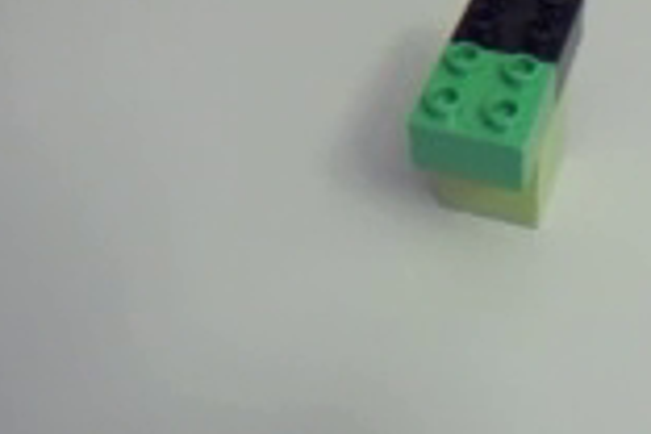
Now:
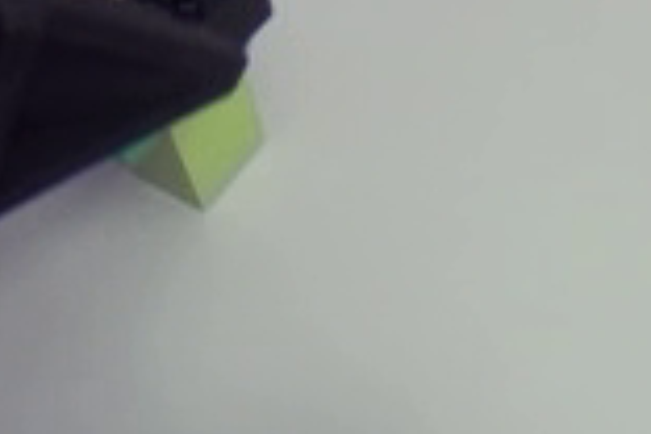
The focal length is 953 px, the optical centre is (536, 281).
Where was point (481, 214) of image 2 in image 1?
out of view
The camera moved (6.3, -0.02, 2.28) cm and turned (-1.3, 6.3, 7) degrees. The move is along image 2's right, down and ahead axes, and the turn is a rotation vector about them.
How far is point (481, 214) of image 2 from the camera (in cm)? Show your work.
Match in image 1: out of view, so can't triangulate
Estimated depth ≈ 27.1 cm
